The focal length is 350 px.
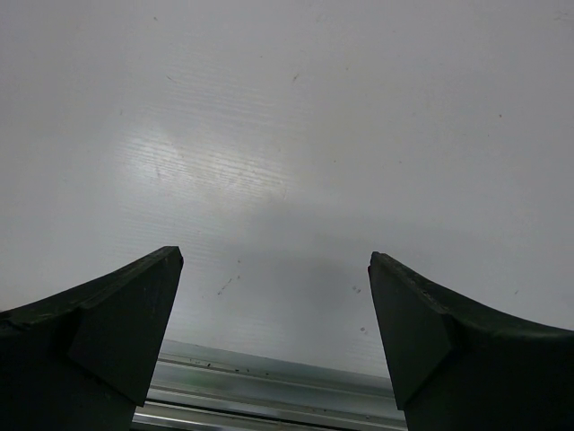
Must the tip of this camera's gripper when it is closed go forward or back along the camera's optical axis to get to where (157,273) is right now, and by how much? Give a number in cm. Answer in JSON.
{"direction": "back", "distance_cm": 2.6}

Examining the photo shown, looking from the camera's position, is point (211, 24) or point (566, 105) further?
point (566, 105)

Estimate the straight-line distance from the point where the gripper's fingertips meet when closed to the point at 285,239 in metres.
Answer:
0.19

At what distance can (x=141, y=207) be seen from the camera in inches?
12.95

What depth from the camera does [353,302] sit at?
34.4 centimetres

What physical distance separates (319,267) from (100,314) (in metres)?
0.27

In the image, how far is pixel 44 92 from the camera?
32.0 cm

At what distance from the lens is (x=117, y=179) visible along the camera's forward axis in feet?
1.07

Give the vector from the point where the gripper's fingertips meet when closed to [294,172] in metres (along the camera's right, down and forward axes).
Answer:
(0.013, -0.060, 0.186)

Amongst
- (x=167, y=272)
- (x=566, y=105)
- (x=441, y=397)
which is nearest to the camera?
(x=441, y=397)

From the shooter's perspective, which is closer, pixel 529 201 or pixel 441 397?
pixel 441 397

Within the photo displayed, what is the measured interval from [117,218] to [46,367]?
0.29m

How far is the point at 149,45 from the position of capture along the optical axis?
1.059 ft

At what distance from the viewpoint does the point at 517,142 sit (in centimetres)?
34.6

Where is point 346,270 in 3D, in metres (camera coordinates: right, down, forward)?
(0.058, 0.050, 0.342)

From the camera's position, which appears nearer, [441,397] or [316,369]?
[441,397]

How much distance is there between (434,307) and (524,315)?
34.5 cm

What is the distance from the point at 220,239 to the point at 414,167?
7.87 inches

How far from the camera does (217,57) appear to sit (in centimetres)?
32.7

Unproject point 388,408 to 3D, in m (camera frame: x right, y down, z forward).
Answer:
(0.108, 0.200, 0.370)

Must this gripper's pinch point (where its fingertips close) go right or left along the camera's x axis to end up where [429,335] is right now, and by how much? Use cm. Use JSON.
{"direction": "right", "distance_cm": 4.2}

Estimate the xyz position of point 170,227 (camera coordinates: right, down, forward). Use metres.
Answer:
(-0.109, 0.008, 0.331)

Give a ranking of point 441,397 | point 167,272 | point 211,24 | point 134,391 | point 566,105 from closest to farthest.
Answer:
1. point 441,397
2. point 134,391
3. point 167,272
4. point 211,24
5. point 566,105

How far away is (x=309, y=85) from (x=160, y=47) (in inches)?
5.64

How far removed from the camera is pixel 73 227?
1.070 feet

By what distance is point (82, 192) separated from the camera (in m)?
0.33

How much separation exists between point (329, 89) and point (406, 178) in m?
0.11
